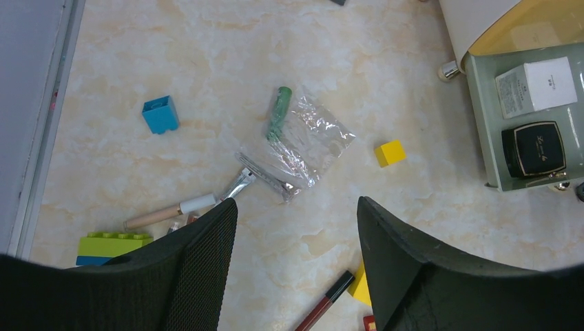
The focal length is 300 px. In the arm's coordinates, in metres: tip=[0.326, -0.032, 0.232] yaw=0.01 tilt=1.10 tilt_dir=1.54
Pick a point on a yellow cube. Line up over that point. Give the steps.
Yellow cube: pixel (390, 153)
Spot straight below the gripper: (282, 221)
Error right in the image ≈ 0.128 m
Error up in the image ≈ 0.081 m
Image right, in the arm's axes = (cos(yaw), sin(yaw)) = (cos(0.01), sin(0.01)) = (1.000, 0.010)
Image up, in the arm's axes = (-sin(yaw), cos(yaw)) = (-0.010, 1.000)
Move = error right × image right + error up × image up = 0.128 × (1.000, 0.010) + 0.081 × (-0.010, 1.000) = (0.127, 0.082) m
Goal = tip + move = (0.326, -0.032) + (0.127, 0.082) = (0.453, 0.050) m
Length of the move = √(0.127² + 0.082²) = 0.151 m
Lined up to begin with (within 0.02 m)? 0.151 ≥ 0.02, so no
